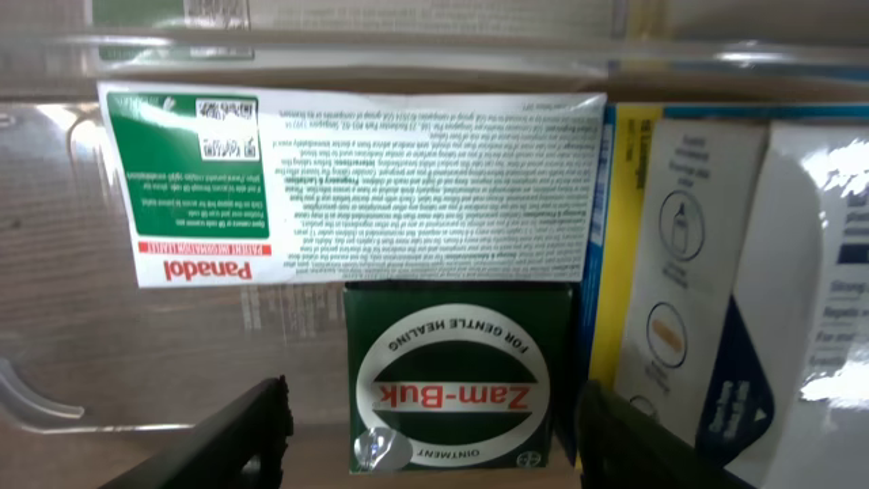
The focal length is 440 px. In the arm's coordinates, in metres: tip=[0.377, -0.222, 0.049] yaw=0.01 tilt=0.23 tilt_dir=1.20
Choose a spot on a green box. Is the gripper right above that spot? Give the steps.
Green box: pixel (456, 345)
Spot straight below the gripper: (422, 340)
Gap right in the image ≈ 0.010 m
Gap up in the image ≈ -0.002 m
Image right, in the arm's axes = (cos(yaw), sin(yaw)) = (cos(0.01), sin(0.01)) = (1.000, 0.010)
Image up, in the arm's axes = (-sin(yaw), cos(yaw)) = (-0.010, 1.000)
Move = gap right × image right + gap up × image up = 0.010 × (1.000, 0.010) + (-0.002) × (-0.010, 1.000) = (0.010, -0.002) m
Target = tip + move = (0.377, -0.222) + (0.010, -0.002) = (0.387, -0.224) m
Distance to move = √(0.010² + (-0.002)²) = 0.010 m
Lined up (within 0.02 m)? 0.010 < 0.02, so yes
